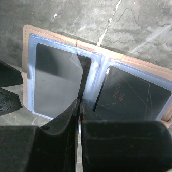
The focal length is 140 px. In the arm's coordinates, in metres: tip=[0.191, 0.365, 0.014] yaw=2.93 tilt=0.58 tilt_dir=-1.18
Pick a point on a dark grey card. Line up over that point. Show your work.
Dark grey card: at (58, 82)
Spot straight below the gripper: (84, 98)
Gap right in the image ≈ -0.025 m
Gap up in the image ≈ 0.020 m
Image right, in the arm's axes = (cos(yaw), sin(yaw)) = (cos(2.93), sin(2.93)) = (-0.978, 0.210)
Image up, in the arm's axes = (-sin(yaw), cos(yaw)) = (-0.210, -0.978)
Move = gap right · image right + gap up · image up = -0.025 · (-0.978, 0.210) + 0.020 · (-0.210, -0.978) = (0.020, -0.025) m
Goal = tip + move = (0.191, 0.365) + (0.020, -0.025) = (0.211, 0.340) m
Length of the move = √(0.020² + (-0.025)²) = 0.032 m
Lined up before the move (within 0.02 m)? 0.032 ≥ 0.02, so no
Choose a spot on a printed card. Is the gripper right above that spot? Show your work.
Printed card: at (130, 96)
Spot straight below the gripper: (84, 98)
Gap right in the image ≈ 0.046 m
Gap up in the image ≈ 0.017 m
Image right, in the arm's axes = (cos(yaw), sin(yaw)) = (cos(2.93), sin(2.93)) = (-0.978, 0.210)
Image up, in the arm's axes = (-sin(yaw), cos(yaw)) = (-0.210, -0.978)
Move = gap right · image right + gap up · image up = 0.046 · (-0.978, 0.210) + 0.017 · (-0.210, -0.978) = (-0.049, -0.007) m
Goal = tip + move = (0.191, 0.365) + (-0.049, -0.007) = (0.142, 0.358) m
Length of the move = √((-0.049)² + (-0.007)²) = 0.049 m
Lined up (within 0.02 m)? 0.049 ≥ 0.02, so no
